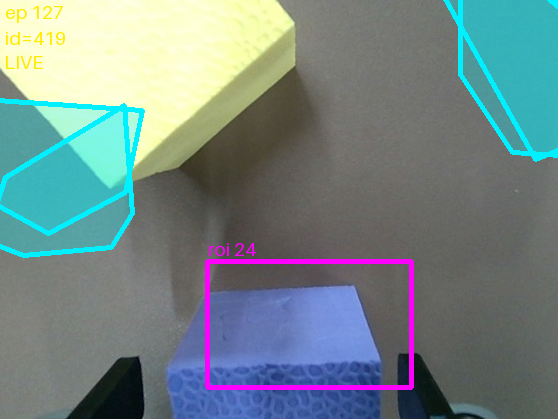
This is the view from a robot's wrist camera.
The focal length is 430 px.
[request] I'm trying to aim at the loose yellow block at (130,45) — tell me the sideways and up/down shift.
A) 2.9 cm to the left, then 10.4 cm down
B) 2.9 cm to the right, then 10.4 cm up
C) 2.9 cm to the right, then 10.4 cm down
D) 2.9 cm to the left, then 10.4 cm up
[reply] D
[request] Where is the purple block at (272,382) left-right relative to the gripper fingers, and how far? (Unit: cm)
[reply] 0.3 cm to the right
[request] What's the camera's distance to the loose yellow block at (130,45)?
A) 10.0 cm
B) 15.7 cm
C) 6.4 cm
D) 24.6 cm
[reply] A
